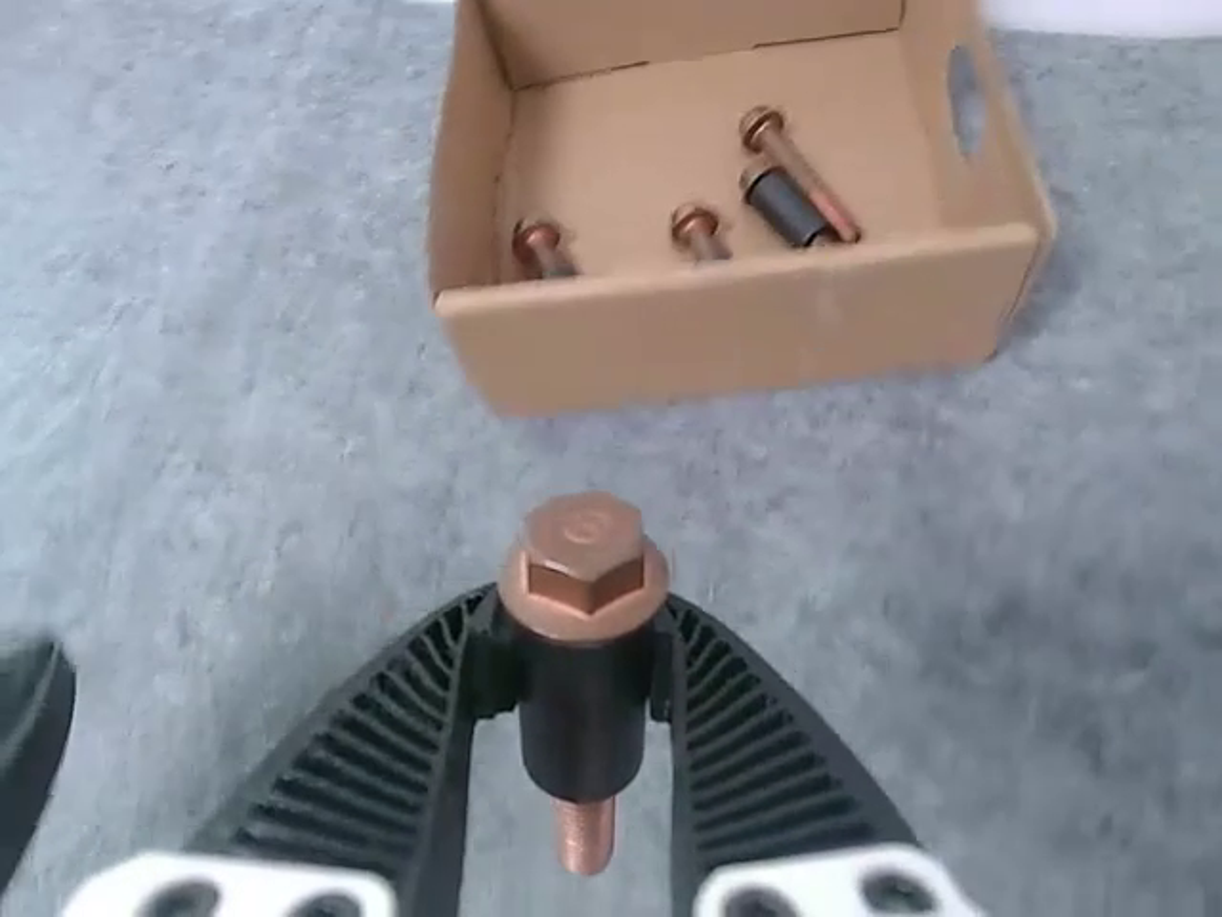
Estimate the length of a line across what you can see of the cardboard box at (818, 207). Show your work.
True span ≈ 20.3 cm
Edges: (432, 207), (1049, 207)
Span in pixels = 1049 − 432 = 617 px
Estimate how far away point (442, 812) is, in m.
0.089
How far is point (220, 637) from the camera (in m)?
0.309
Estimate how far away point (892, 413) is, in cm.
31.0
